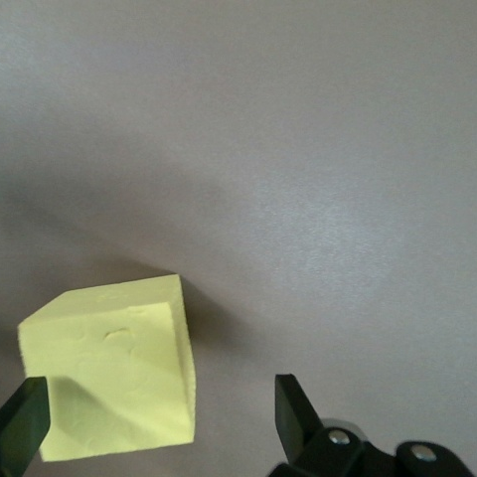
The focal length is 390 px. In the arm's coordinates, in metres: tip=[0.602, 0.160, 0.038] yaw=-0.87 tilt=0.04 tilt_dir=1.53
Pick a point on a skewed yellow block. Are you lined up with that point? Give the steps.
Skewed yellow block: at (109, 345)
Going straight down, the gripper lands at: (162, 380)
Error right in the picture: about -0.020 m
Error up in the picture: about 0.020 m
Picture right, in the arm's axes = (cos(yaw), sin(yaw)) = (cos(-0.87), sin(-0.87)) = (0.645, -0.764)
Picture up, in the arm's axes = (-sin(yaw), cos(yaw)) = (0.764, 0.645)
Move = error right * picture right + error up * picture up = -0.020 * (0.645, -0.764) + 0.020 * (0.764, 0.645) = (0.002, 0.028) m
New position = tip + move = (0.602, 0.160) + (0.002, 0.028) = (0.604, 0.188) m
Length of the move = sqrt(0.002^2 + 0.028^2) = 0.028 m
Lined up (within 0.02 m)? 0.028 >= 0.02, so no
